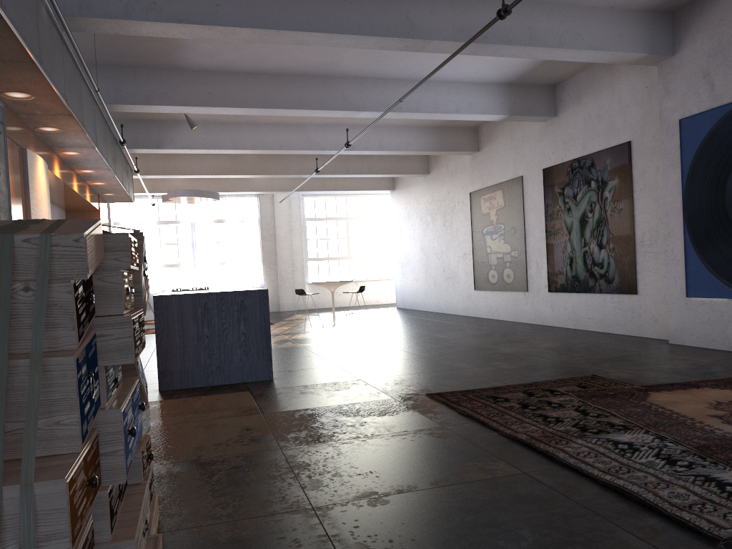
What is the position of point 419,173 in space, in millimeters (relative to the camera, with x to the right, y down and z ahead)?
(672, -2874, 15821)

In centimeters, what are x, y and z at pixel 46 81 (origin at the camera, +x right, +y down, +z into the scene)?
(-273, -163, 498)

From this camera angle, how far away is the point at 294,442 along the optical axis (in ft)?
13.4

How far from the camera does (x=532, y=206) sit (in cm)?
1127

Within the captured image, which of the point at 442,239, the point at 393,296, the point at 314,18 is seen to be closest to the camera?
the point at 314,18

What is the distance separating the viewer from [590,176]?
377 inches

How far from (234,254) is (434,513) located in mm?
17975

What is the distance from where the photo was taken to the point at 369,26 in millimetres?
6406

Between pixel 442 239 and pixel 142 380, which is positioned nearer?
pixel 142 380

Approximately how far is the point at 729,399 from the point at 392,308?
14.3 metres

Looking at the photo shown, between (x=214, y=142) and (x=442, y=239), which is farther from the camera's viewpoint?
(x=442, y=239)

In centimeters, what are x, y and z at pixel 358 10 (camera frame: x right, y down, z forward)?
(-35, -280, 637)

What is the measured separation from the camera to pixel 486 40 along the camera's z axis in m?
6.80

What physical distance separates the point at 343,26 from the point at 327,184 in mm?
11754

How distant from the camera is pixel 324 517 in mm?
2797

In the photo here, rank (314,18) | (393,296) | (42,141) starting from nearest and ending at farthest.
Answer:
(314,18) < (42,141) < (393,296)

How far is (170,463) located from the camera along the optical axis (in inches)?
148

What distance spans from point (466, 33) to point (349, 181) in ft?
38.2

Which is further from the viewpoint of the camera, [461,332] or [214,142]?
[214,142]

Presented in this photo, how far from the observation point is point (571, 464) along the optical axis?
3.30m

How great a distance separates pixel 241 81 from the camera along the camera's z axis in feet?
29.0

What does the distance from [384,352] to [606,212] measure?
3.87 m

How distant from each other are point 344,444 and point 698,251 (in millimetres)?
5296
